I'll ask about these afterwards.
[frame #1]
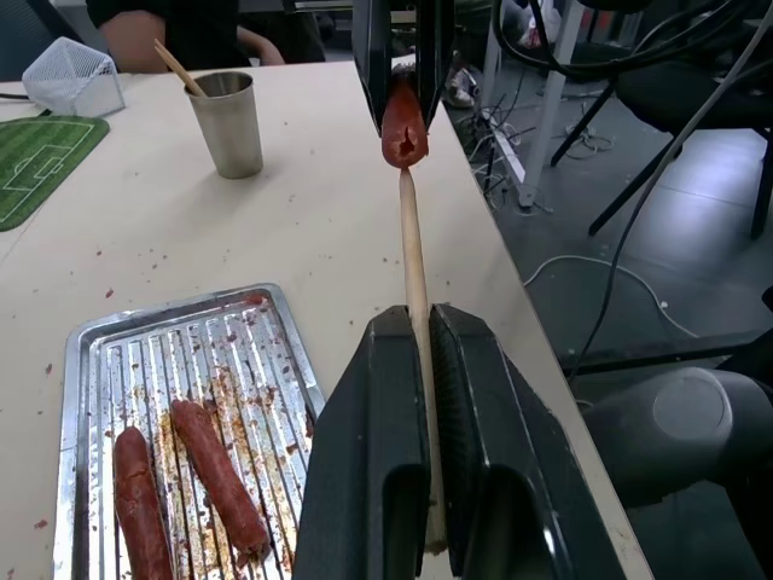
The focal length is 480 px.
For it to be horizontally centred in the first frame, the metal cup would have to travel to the right.
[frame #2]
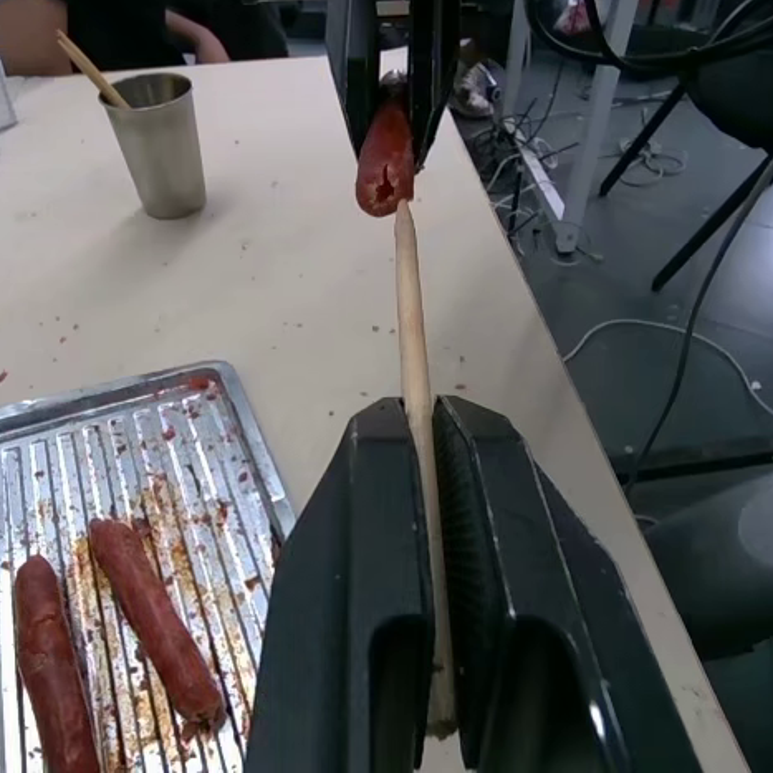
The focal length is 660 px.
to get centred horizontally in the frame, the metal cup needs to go right.
